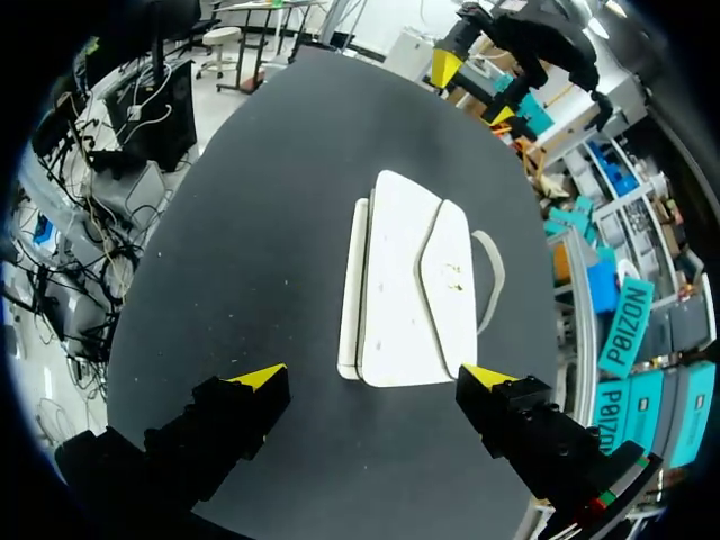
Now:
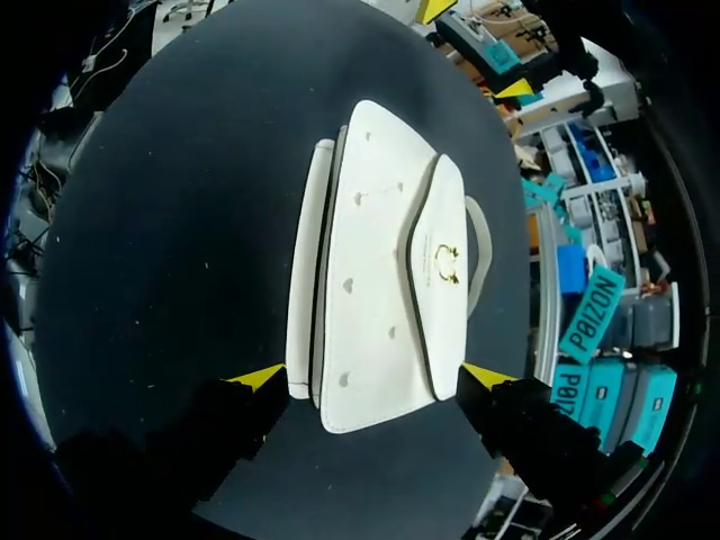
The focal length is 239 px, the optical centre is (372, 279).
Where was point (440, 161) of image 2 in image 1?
[443, 206]
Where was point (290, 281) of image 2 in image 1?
[343, 293]
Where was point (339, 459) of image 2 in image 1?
[374, 438]
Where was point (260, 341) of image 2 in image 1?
[321, 332]
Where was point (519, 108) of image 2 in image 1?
[535, 137]
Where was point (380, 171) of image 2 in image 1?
[397, 217]
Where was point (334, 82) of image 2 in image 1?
[364, 152]
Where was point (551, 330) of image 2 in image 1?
[589, 352]
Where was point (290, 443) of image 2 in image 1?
[335, 415]
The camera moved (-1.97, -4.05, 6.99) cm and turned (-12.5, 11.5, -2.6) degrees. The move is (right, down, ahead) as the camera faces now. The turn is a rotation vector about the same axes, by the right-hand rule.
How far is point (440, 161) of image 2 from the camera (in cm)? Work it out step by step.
Match in image 1: (443, 206)
Lens distortion: too large to triangulate
Estimated depth ≈ 16.6 cm
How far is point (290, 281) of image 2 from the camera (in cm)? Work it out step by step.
Match in image 1: (343, 293)
Lens distortion: small
With the camera's turn undone = (343, 293) rotated by (12.5, -11.5, 2.6) degrees = (292, 237)
Disparity in y = 237 - 281 = -44 px
Pixels from centre = 237 - 279 = -42 px
Depth = (focal length × move down - pixels from centre × move ahead) / disparity = (239 × (-4.05) - (-42) × 6.99) / (-44) = (-967.95 - (-293.58)) / (-44) = -674.37 / (-44) = 15.3 cm
